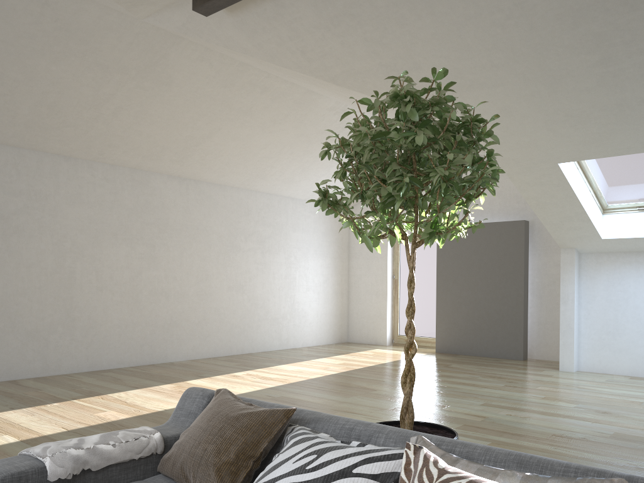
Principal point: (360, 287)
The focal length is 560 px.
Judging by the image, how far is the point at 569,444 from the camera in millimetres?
4135

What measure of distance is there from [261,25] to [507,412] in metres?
4.18

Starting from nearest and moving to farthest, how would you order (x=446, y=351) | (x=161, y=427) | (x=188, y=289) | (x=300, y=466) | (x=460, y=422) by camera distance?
(x=300, y=466) → (x=161, y=427) → (x=460, y=422) → (x=188, y=289) → (x=446, y=351)

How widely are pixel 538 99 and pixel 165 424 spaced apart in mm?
4275

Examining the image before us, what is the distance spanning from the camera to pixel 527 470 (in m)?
1.54

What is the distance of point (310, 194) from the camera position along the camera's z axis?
407 inches

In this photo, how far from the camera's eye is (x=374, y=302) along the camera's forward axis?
438 inches

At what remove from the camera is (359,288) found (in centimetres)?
1136

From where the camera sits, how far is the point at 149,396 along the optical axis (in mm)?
5753

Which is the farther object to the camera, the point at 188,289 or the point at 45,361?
the point at 188,289

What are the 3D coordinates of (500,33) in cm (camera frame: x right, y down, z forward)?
(111, -203, 444)

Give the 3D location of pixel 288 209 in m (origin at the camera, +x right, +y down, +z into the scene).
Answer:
(-1.31, -1.43, 10.17)

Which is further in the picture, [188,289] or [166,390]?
[188,289]

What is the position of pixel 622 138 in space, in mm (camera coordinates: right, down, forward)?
(2484, -1416, 5298)

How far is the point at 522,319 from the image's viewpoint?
8909mm

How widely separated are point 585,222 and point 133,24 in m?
5.54

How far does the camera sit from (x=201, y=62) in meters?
6.15

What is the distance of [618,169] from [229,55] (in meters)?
4.55

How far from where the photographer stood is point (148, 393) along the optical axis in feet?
19.4

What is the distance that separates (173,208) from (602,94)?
6.01m

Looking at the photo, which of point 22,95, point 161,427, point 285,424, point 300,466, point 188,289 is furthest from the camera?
point 188,289

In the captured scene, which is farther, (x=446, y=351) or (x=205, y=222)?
(x=446, y=351)

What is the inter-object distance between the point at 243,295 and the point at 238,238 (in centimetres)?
97
